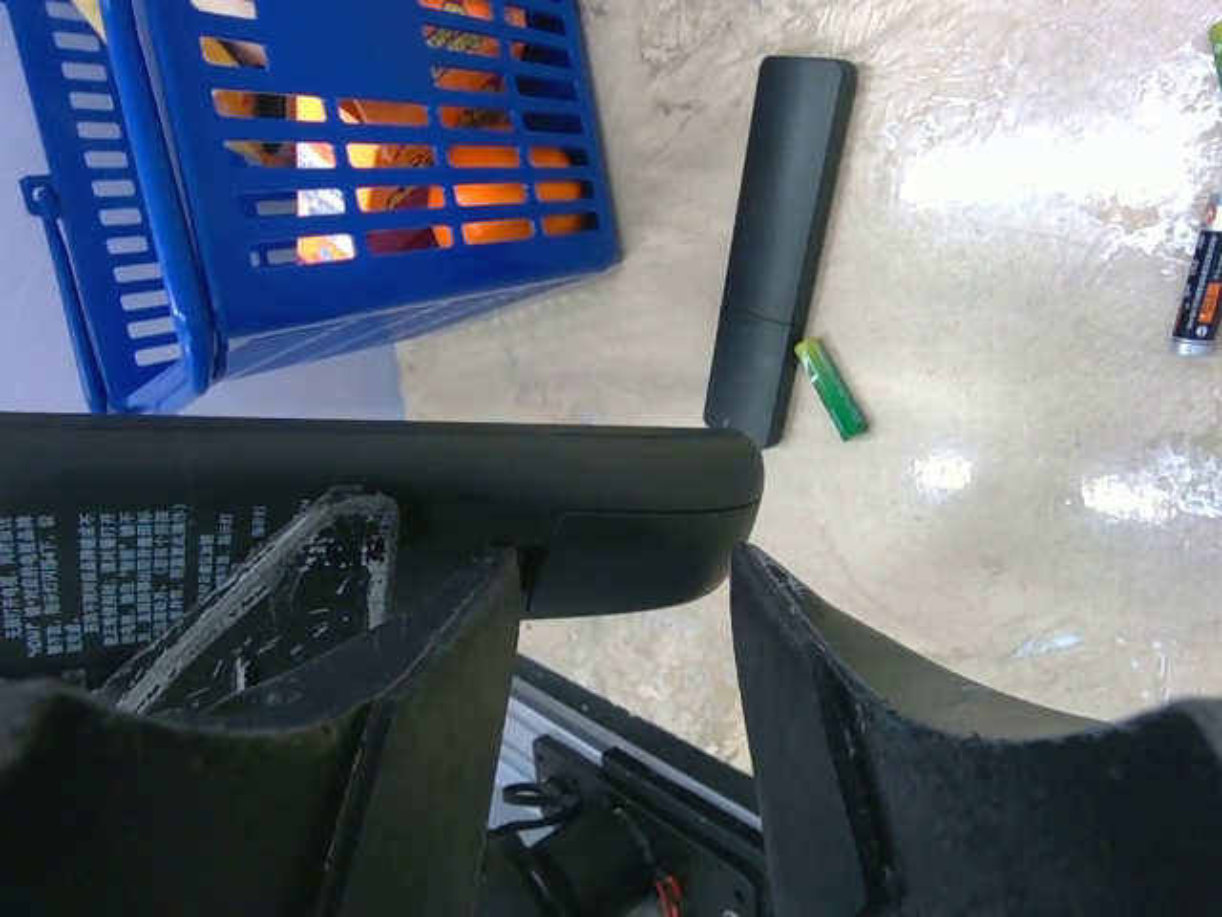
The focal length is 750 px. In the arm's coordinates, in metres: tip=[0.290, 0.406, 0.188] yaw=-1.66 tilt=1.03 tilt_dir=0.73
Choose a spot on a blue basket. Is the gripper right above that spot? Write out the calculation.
Blue basket: pixel (188, 291)
Spot straight below the gripper: (674, 544)
Error right in the image ≈ -0.147 m
Error up in the image ≈ 0.051 m
Image right, in the arm's axes = (cos(yaw), sin(yaw)) = (cos(-1.66), sin(-1.66)) = (-0.089, -0.996)
Image up, in the arm's axes = (-sin(yaw), cos(yaw)) = (0.996, -0.089)
Move = error right · image right + error up · image up = -0.147 · (-0.089, -0.996) + 0.051 · (0.996, -0.089) = (0.064, 0.142) m
Target = tip + move = (0.290, 0.406) + (0.064, 0.142) = (0.354, 0.548) m
Length of the move = √(0.064² + 0.142²) = 0.156 m
Lined up (within 0.02 m)? 0.156 ≥ 0.02, so no
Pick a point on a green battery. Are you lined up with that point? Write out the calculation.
Green battery: pixel (833, 392)
Spot straight below the gripper: (674, 544)
Error right in the image ≈ -0.063 m, ignoring height (the point only appears right of the landing spot because of the viewpoint)
Error up in the image ≈ 0.011 m
Image right, in the arm's axes = (cos(yaw), sin(yaw)) = (cos(-1.66), sin(-1.66)) = (-0.089, -0.996)
Image up, in the arm's axes = (-sin(yaw), cos(yaw)) = (0.996, -0.089)
Move = error right · image right + error up · image up = -0.063 · (-0.089, -0.996) + 0.011 · (0.996, -0.089) = (0.017, 0.062) m
Target = tip + move = (0.290, 0.406) + (0.017, 0.062) = (0.307, 0.468) m
Length of the move = √(0.017² + 0.062²) = 0.064 m
Lined up (within 0.02 m)? 0.064 ≥ 0.02, so no
